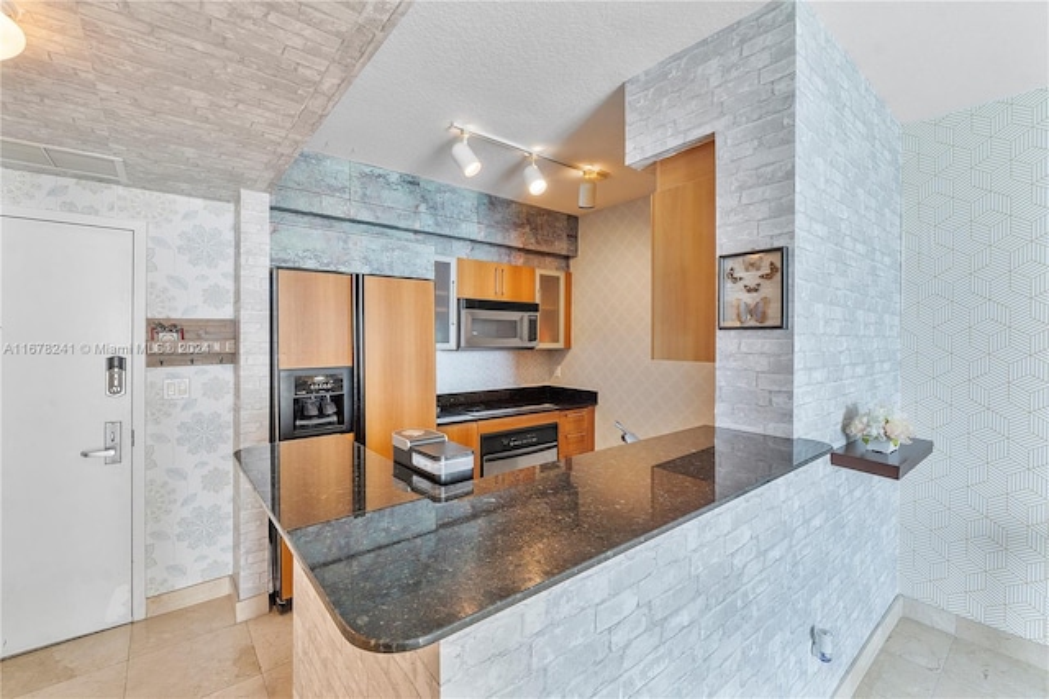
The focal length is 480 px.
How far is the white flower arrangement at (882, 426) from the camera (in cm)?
191.5
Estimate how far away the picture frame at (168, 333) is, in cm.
268.0
